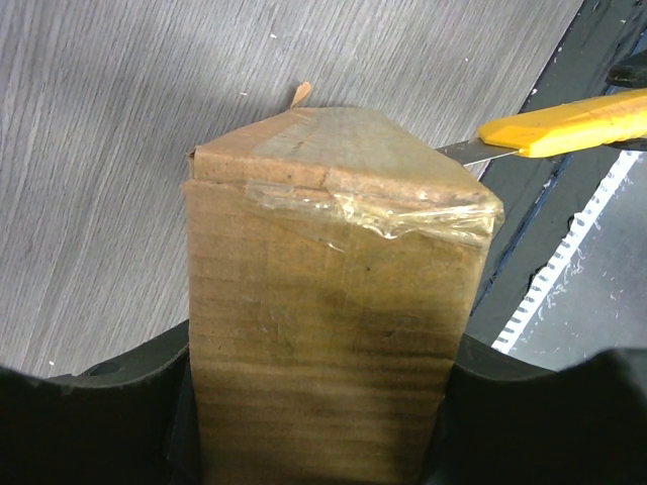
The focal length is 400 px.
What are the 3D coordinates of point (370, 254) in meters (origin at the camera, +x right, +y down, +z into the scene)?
(0.008, 0.002, 0.069)

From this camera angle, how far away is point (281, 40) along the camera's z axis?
0.219 metres

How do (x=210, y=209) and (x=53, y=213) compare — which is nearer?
(x=210, y=209)

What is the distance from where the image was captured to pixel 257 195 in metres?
0.065

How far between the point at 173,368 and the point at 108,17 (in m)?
0.196

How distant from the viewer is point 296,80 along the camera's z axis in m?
0.228

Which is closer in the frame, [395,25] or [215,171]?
[215,171]

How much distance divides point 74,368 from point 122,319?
4.6 cm

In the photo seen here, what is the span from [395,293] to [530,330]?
345mm

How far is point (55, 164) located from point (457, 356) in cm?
22.2

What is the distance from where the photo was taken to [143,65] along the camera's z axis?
8.04 inches

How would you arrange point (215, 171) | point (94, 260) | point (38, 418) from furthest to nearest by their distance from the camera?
point (94, 260) → point (215, 171) → point (38, 418)

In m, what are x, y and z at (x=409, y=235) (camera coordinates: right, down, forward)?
(0.015, -0.001, 0.068)

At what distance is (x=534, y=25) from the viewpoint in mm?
257

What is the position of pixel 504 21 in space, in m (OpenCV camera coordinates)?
(0.115, -0.142, 0.251)

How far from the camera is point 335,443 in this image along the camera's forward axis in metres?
0.083

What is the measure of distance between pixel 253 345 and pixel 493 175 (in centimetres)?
26.6

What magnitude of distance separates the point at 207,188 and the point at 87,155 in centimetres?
18.7

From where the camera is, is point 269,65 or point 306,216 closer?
point 306,216

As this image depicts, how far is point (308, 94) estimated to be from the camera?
0.233 meters

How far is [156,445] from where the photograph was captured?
0.067 metres

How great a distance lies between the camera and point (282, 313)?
0.238 ft

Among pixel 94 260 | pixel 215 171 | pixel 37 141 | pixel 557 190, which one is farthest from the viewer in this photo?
pixel 557 190
